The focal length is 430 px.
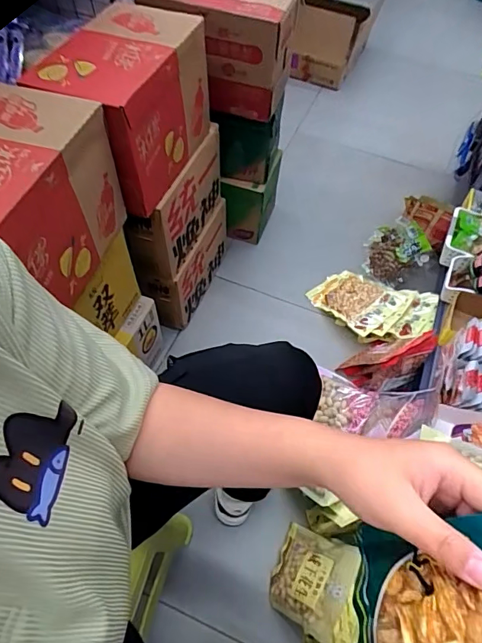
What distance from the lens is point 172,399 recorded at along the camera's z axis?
0.388 m

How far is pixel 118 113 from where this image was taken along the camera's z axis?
0.625m

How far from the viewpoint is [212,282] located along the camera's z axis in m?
1.272

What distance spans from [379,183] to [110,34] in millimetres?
1170

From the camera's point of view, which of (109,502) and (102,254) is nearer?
(109,502)

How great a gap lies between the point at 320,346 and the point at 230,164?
54.3 cm

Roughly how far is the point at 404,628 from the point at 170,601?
0.739 m

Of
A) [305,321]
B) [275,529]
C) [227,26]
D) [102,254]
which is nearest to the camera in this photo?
[102,254]

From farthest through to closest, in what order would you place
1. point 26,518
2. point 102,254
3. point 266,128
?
1. point 266,128
2. point 102,254
3. point 26,518

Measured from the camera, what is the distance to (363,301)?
1.183m

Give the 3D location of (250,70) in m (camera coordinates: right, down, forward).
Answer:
(0.019, -0.514, 0.880)

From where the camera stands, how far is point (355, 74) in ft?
6.506

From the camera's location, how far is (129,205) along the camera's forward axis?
2.519 feet

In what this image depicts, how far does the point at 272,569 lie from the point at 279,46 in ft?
3.476

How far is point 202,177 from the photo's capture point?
0.950 metres

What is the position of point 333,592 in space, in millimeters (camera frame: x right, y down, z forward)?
(166, 484, 773)

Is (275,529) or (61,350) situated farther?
(275,529)

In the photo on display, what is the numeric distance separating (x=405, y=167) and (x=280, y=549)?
1.378 metres

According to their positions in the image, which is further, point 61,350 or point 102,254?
point 102,254

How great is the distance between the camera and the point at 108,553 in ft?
1.055

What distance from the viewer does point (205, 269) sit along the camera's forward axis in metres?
1.148

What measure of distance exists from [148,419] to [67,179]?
0.388 meters

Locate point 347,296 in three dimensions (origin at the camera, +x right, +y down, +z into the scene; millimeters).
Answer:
(300, -69, 1210)
